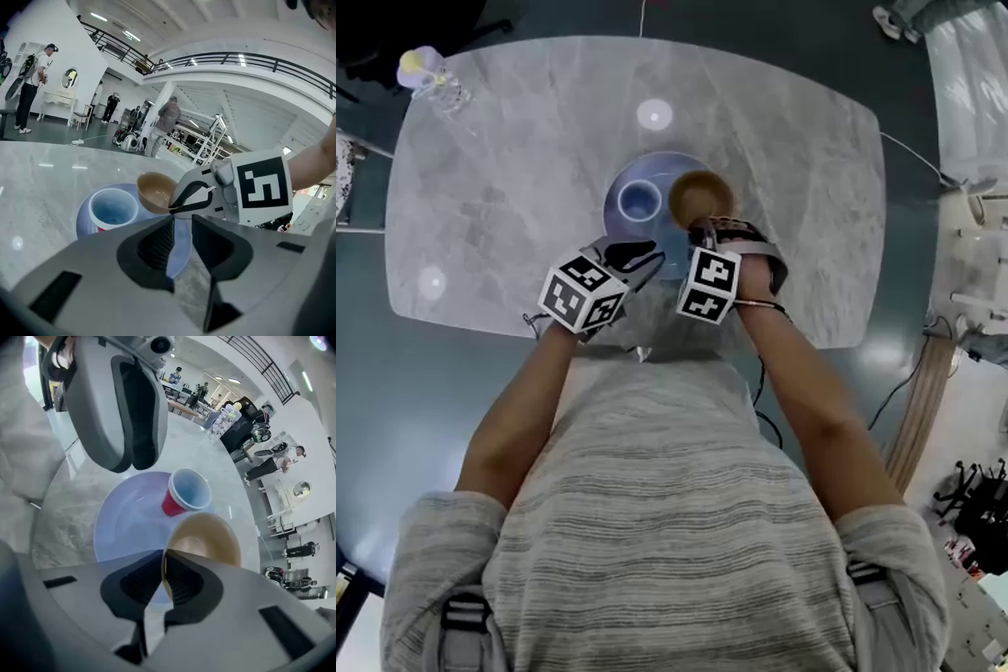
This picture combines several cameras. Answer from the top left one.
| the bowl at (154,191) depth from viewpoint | 24.9cm |
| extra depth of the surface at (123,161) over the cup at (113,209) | 27.7cm |
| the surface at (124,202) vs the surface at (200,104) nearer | The surface at (124,202) |
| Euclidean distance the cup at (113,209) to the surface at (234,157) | 22.8cm |
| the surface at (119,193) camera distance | 17.3cm |
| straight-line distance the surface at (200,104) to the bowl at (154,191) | 457.0cm |
